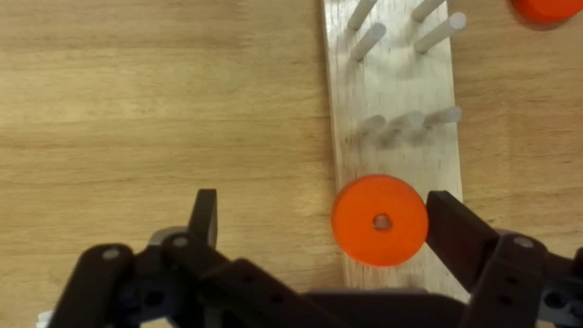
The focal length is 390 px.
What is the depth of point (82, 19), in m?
0.194
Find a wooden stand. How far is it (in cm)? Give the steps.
Position in the image: (395, 84)
Endpoints: (329, 87), (452, 77)
Span in the image = √((452 - 329)² + (87 - 77)²) = 123 px
Actual span ≈ 5.9 cm
Depth = focal length · actual span / span in the image = 390 · 5.9 / 123 = 18.7 cm
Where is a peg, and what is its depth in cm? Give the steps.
Position in the image: (452, 25)
Endpoints: (417, 51), (465, 15)
Span in the image = √((465 - 417)² + (51 - 15)²) = 60 px
Actual span ≈ 2.6 cm
Depth = focal length · actual span / span in the image = 390 · 2.6 / 60 = 16.9 cm
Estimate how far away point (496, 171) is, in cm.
20.1
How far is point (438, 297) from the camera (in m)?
0.094
